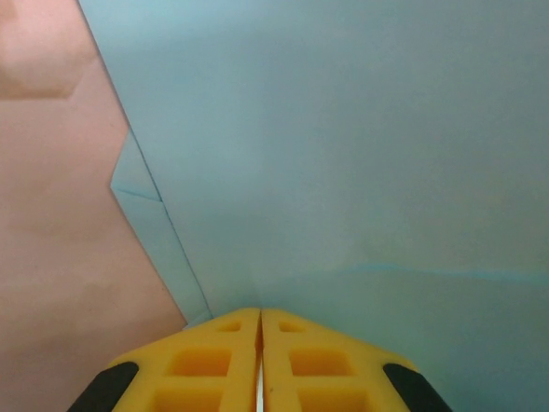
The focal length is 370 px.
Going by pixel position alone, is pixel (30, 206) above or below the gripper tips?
Above
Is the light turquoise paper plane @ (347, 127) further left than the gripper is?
No
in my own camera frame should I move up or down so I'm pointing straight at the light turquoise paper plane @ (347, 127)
Up
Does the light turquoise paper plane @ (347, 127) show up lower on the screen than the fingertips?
No
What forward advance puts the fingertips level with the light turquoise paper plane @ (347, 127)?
1.1 cm
